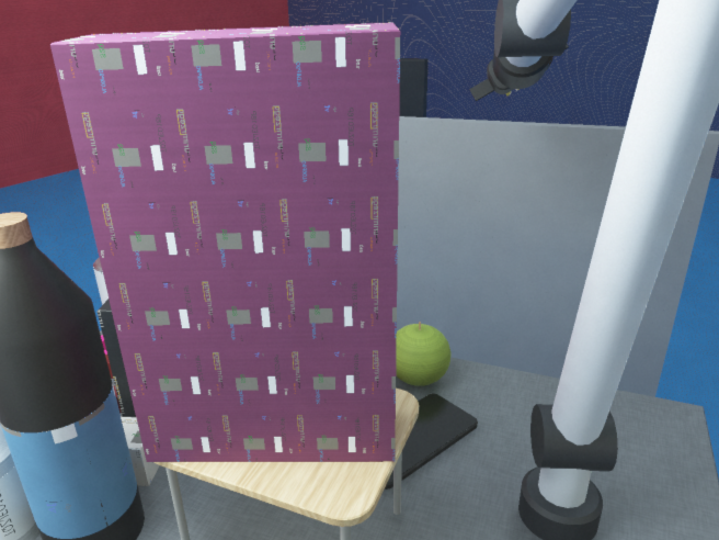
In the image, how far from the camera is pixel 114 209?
13.77 inches

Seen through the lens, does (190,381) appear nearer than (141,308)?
No

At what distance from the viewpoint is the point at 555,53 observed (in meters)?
0.547

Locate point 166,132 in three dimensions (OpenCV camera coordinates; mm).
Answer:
(-110, -78, 330)

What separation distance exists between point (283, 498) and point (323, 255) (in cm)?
17.7

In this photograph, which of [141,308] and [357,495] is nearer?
[141,308]

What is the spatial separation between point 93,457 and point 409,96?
2.347 meters

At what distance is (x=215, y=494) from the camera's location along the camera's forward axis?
58.2 centimetres

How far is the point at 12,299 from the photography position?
15.92 inches

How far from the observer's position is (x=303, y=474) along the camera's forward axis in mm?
429

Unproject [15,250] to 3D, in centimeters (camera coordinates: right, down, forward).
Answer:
(-24.3, -1.4, 40.5)

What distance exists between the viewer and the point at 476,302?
1.121 m

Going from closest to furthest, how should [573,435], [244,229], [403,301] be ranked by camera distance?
[244,229], [573,435], [403,301]

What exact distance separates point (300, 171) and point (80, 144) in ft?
0.419

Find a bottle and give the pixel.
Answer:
(53,392)

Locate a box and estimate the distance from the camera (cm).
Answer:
(247, 233), 35.8 cm

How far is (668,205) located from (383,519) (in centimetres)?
37.3

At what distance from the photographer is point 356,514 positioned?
1.303 ft

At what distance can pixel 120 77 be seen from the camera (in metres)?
0.316
